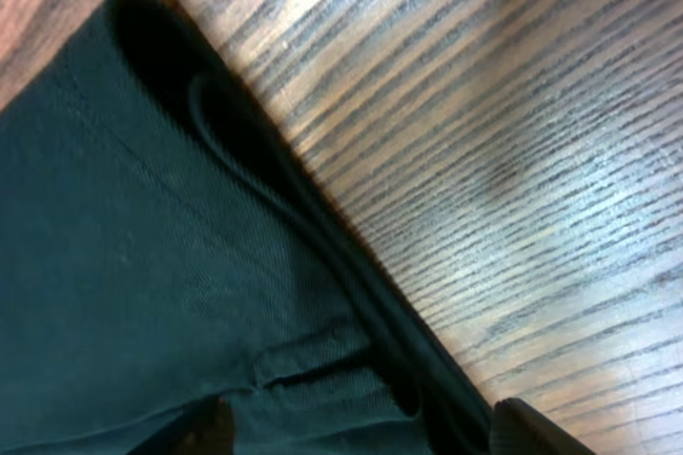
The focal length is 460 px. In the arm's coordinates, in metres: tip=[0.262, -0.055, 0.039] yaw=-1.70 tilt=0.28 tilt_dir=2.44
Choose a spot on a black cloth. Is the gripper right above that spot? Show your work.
Black cloth: at (144, 277)
Spot straight below the gripper: (388, 272)
Error right in the picture ≈ -0.075 m
Error up in the picture ≈ -0.009 m
Picture right, in the arm's axes = (cos(yaw), sin(yaw)) = (cos(-1.70), sin(-1.70)) = (-0.129, -0.992)
Picture up, in the arm's axes = (-sin(yaw), cos(yaw)) = (0.992, -0.129)
Move = error right × picture right + error up × picture up = -0.075 × (-0.129, -0.992) + (-0.009) × (0.992, -0.129) = (0.001, 0.076) m
Goal = tip + move = (0.262, -0.055) + (0.001, 0.076) = (0.263, 0.021) m
Distance to move = √(0.001² + 0.076²) = 0.076 m
Lined up (within 0.02 m)? 0.076 ≥ 0.02, so no
